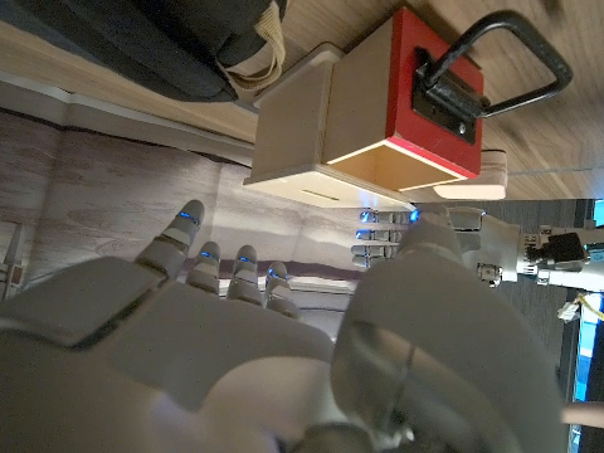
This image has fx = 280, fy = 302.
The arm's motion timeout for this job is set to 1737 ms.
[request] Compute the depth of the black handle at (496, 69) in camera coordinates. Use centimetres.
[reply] 26.4 centimetres.
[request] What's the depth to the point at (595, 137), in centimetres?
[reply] 36.0 centimetres.
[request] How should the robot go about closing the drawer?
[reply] It should push gently and evenly on the red front while steadying the box so that it doesn't slide.
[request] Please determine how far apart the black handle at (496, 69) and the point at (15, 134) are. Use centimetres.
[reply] 58.7 centimetres.
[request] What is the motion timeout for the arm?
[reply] The arm's motion timeout is 1737 ms.
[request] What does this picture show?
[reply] A robot's pale hands with blue-lit fingers are near a small wooden box with an open drawer that has a red front and a black handle.
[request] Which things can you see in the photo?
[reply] I can see robot hands, a small box with a red-fronted drawer and a black handle, some dark fabric with a tan strap, and wood-grain surfaces.
